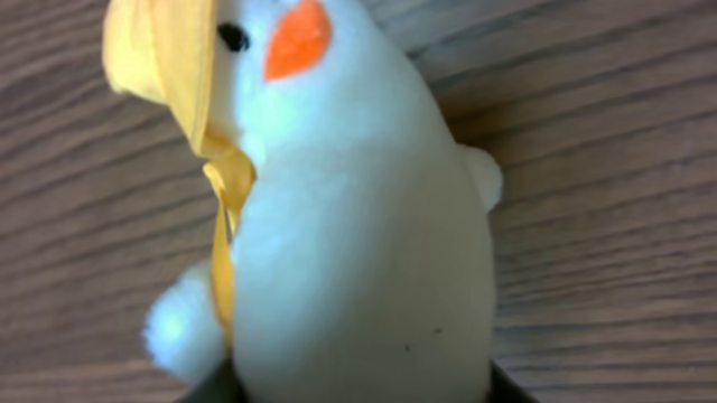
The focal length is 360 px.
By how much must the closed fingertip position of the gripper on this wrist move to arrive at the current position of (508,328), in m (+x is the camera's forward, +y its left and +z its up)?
(0.034, -0.055, -0.011)

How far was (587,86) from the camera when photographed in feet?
0.339

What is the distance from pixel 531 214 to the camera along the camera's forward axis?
0.381 ft

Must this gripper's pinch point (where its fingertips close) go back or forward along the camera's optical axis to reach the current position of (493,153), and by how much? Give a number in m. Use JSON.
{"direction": "forward", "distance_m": 0.018}

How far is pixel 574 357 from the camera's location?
0.421ft

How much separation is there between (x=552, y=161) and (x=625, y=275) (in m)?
0.046

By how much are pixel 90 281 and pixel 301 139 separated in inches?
5.50

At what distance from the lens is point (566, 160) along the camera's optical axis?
0.361ft

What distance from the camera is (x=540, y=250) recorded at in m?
0.119

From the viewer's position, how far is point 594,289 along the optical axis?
120mm

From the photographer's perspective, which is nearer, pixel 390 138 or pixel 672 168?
pixel 390 138

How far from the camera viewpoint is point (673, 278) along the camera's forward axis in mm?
115

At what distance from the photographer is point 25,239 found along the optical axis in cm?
14.7

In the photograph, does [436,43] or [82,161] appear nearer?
[436,43]

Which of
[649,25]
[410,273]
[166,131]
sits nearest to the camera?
[410,273]

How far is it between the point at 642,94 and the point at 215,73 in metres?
0.113

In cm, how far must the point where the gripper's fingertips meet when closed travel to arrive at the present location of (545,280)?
7.0

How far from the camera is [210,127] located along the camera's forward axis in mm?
72

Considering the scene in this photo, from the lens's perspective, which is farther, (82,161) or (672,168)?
(82,161)

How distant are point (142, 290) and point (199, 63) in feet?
0.380

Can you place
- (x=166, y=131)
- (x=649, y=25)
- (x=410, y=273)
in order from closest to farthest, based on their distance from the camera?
(x=410, y=273) < (x=649, y=25) < (x=166, y=131)

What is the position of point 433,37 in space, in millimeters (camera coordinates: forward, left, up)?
(105, -23, 47)

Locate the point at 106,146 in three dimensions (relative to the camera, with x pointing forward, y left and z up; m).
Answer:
(0.130, 0.090, 0.020)

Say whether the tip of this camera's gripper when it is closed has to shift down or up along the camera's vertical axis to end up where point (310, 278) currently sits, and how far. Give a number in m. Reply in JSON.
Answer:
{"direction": "up", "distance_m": 0.023}

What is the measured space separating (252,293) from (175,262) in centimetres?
9.9

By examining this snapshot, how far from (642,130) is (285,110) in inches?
4.10

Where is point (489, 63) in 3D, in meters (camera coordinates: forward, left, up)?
(0.105, -0.039, 0.040)
